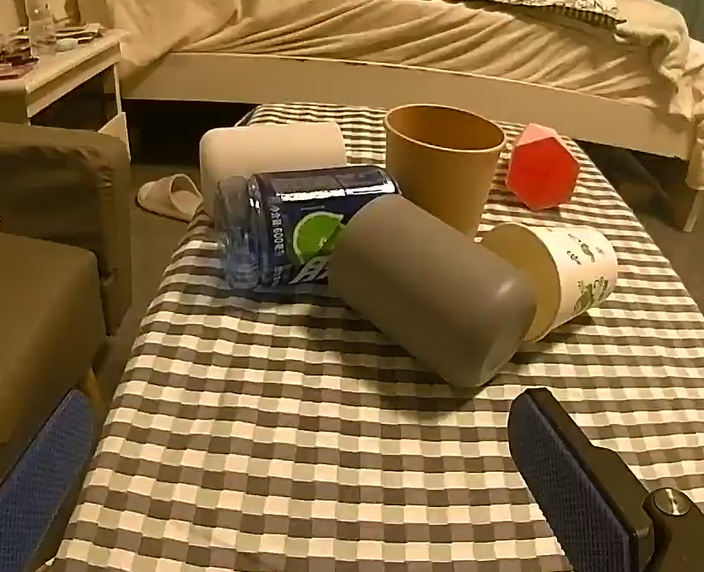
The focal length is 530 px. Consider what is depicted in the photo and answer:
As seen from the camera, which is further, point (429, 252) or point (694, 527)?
point (429, 252)

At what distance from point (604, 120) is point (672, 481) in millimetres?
1316

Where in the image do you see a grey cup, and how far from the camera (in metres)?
[434,291], 0.255 metres

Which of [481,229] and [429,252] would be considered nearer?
[429,252]

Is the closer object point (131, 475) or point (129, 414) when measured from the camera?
point (131, 475)

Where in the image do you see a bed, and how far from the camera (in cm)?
[404,16], 119.7 cm

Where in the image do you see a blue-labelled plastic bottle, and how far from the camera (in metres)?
[293,226], 0.293 metres

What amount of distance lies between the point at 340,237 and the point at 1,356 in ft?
1.512

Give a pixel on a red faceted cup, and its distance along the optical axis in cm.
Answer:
(542,163), 42.1 cm

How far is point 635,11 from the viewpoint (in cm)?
116.6

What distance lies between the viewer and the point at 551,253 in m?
0.275

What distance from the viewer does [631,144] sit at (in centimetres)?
133.5

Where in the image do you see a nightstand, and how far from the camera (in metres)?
(20, 85), 0.770 metres

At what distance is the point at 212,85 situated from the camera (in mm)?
1275

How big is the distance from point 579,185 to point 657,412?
0.291 m

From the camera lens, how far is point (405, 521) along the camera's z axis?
0.214 meters

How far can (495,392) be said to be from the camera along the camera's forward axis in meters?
0.277

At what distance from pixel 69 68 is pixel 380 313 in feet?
3.215

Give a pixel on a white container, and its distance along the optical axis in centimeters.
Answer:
(272,153), 34.5 centimeters

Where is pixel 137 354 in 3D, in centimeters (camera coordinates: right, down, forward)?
(-11.6, 3.9, 27.0)

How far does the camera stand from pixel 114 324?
2.594 ft

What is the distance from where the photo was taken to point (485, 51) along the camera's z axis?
1.241 meters

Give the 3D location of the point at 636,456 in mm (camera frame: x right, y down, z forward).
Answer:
(155, 93, 245)
